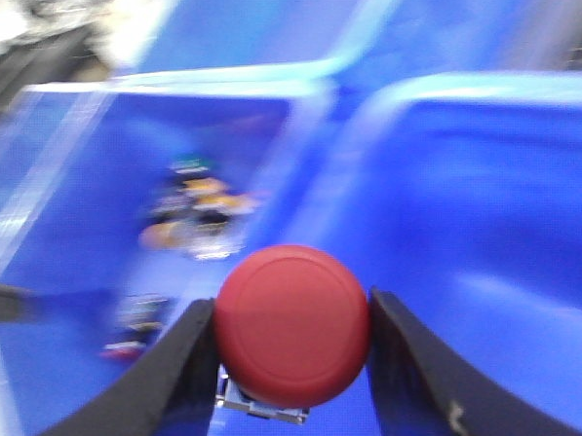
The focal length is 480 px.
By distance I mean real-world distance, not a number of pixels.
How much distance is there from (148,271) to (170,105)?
0.237m

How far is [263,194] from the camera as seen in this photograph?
0.302m

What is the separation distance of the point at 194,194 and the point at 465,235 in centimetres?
34.7

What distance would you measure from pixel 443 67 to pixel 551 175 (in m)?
0.165

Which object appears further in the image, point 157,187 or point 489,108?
point 157,187

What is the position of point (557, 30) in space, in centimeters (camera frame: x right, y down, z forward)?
(21.9, -15.5, 39.7)

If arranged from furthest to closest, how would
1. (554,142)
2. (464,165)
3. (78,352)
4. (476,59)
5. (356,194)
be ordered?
1. (78,352)
2. (476,59)
3. (464,165)
4. (356,194)
5. (554,142)

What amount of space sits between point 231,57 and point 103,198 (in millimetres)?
262

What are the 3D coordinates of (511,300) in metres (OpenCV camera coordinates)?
(0.150, 0.056, 0.334)

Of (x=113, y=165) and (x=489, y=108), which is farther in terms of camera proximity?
(x=113, y=165)

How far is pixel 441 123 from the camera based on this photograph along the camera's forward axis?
260 mm

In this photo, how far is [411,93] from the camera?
258mm

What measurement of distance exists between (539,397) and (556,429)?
0.901 feet

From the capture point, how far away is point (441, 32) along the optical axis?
1.212ft

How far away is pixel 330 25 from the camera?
620 mm

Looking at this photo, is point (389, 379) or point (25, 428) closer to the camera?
point (389, 379)

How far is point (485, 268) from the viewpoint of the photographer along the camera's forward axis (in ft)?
1.161

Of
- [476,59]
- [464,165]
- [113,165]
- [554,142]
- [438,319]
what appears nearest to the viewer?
[554,142]

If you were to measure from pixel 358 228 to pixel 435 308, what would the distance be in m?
0.110

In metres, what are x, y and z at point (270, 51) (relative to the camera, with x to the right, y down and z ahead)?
(-0.029, -0.240, 0.683)

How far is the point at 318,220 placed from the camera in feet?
0.853

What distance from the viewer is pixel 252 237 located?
0.975 ft

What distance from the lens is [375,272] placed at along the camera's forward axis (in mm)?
290
